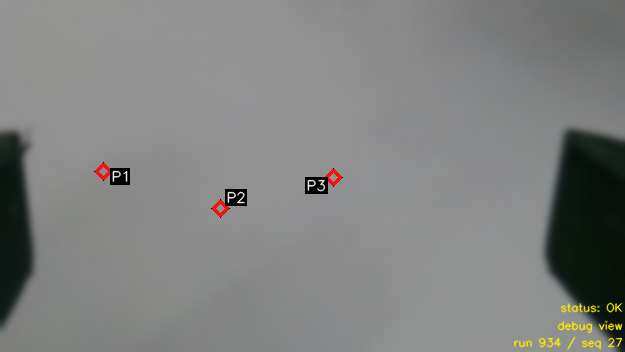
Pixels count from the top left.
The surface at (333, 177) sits 0.255m from the camera.
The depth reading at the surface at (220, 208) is 0.236m.
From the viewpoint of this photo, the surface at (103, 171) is 0.239m away.
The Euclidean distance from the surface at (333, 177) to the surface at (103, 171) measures 0.093m.
